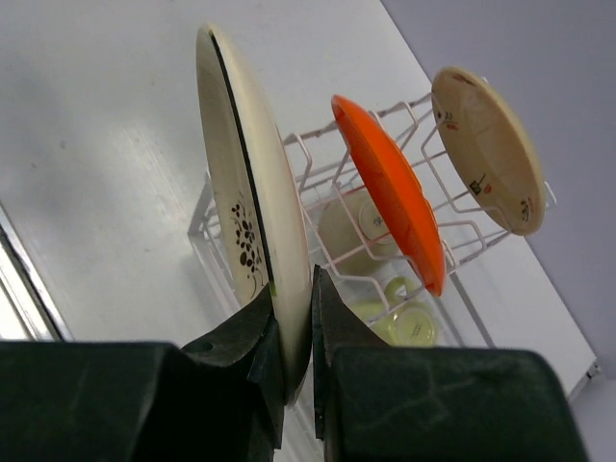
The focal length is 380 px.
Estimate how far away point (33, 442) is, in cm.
2.9
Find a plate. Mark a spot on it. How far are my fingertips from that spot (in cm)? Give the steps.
Where the fingertips would meet: pixel (301, 276), depth: about 14.9 cm
Plate: pixel (486, 140), depth: about 32.0 cm
Ahead = object depth - fingertip depth = 32.0 - 14.9 = 17.1 cm
Right of the fingertips: about 15.1 cm
Down from the fingertips: about -9.4 cm
Straight-line distance = sqrt(ahead^2 + right^2 + down^2) = sqrt(17.1^2 + 15.1^2 + (-9.4)^2) = 24.7 cm
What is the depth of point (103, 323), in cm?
42.9
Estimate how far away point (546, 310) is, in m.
0.68
